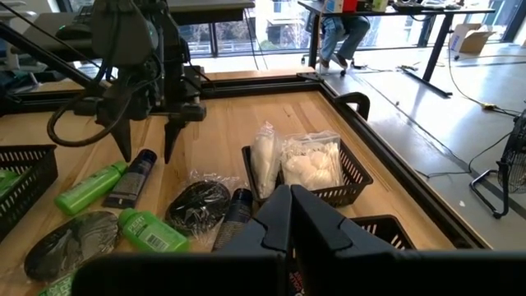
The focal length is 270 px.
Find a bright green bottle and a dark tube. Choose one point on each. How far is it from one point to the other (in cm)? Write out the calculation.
Bright green bottle: at (74, 200), depth ≈ 34.9 cm
Dark tube: at (123, 197), depth ≈ 36.6 cm
Offset in the image plane ≈ 5.6 cm
Depth offset = 36.6 - 34.9 = 1.7 cm
Straight-line distance = sqrt(offset in the image plane^2 + depth offset^2) = sqrt(5.6^2 + 1.7^2) = 5.9 cm
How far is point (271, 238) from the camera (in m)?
0.063
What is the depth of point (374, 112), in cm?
238.4
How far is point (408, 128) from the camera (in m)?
2.147
